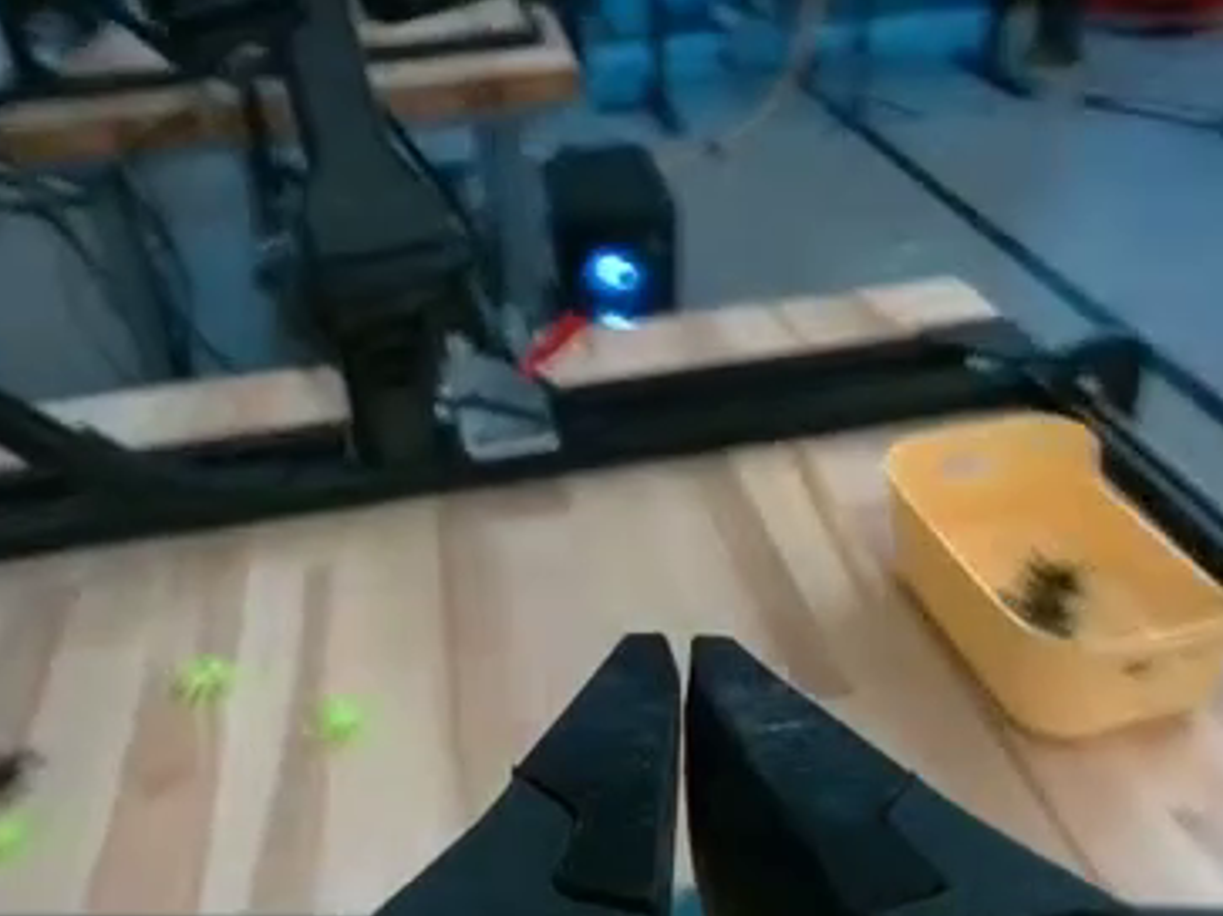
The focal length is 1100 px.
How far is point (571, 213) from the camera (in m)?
2.00
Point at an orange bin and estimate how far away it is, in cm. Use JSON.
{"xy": [1009, 506], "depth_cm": 52.5}
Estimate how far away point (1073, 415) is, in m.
0.61
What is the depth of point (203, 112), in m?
1.45
